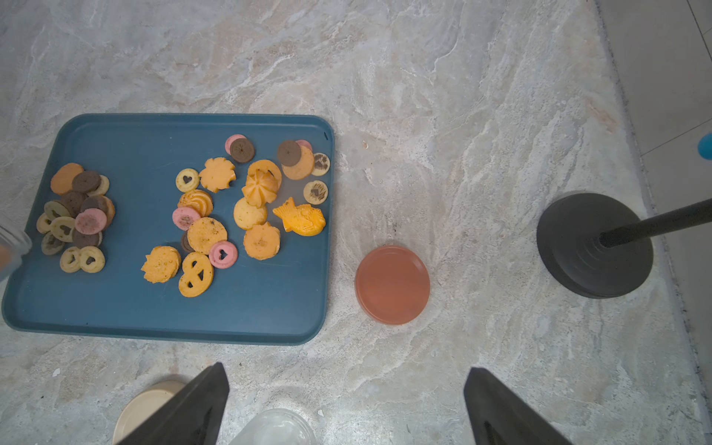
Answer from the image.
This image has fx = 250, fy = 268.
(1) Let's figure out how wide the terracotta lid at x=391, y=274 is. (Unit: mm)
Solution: Approx. 83mm
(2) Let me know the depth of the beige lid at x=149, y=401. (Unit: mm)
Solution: Approx. 269mm
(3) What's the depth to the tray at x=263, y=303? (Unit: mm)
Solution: Approx. 293mm
